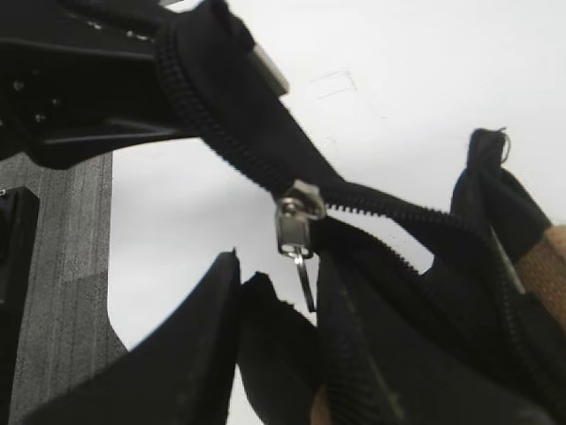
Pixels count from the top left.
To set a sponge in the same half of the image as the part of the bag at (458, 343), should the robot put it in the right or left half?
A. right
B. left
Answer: A.
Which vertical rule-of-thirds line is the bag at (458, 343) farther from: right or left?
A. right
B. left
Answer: B.
